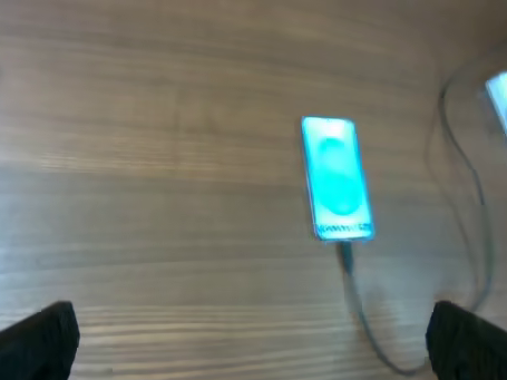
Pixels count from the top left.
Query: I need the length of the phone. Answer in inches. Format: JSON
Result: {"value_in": 5.7}
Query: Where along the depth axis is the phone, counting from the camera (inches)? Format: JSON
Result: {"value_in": 15.7}
